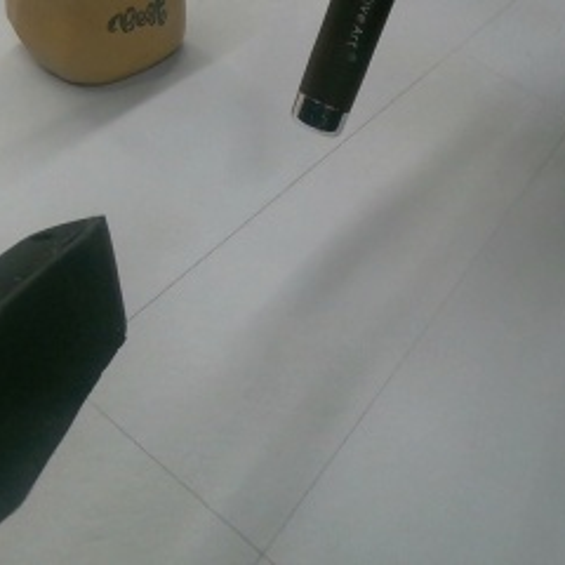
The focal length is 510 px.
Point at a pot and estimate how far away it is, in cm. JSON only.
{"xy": [97, 36], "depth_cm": 23.6}
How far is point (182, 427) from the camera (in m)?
0.18
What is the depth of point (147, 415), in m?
0.18
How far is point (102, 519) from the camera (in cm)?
15.6
